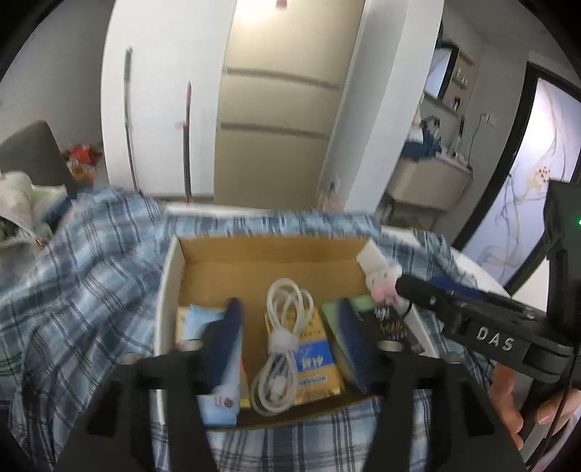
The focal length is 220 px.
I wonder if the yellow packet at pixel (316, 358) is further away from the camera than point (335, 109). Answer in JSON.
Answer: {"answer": false}
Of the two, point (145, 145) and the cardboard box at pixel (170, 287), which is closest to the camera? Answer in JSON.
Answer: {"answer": "cardboard box at pixel (170, 287)"}
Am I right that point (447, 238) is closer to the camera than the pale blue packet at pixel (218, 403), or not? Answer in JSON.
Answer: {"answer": false}
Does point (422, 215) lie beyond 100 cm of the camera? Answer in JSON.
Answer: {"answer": true}
